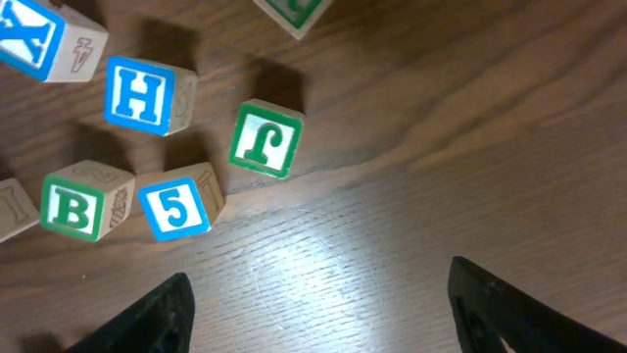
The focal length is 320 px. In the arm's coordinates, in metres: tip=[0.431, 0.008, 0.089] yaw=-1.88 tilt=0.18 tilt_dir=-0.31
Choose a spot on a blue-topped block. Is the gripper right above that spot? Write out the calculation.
Blue-topped block: at (151, 87)
Where the gripper would land: (311, 193)
Gap right in the image ≈ -0.073 m
Gap up in the image ≈ 0.060 m
Image right, in the arm's axes = (cos(yaw), sin(yaw)) = (cos(-1.88), sin(-1.88)) = (-0.304, -0.953)
Image up, in the arm's axes = (-sin(yaw), cos(yaw)) = (0.953, -0.304)
Move = gap right × image right + gap up × image up = -0.073 × (-0.304, -0.953) + 0.060 × (0.953, -0.304) = (0.079, 0.051) m
New position = tip + move = (0.431, 0.008) + (0.079, 0.051) = (0.510, 0.059) m
Distance to move = √(0.079² + 0.051²) = 0.094 m
Lined up (within 0.02 m)? 0.094 ≥ 0.02, so no
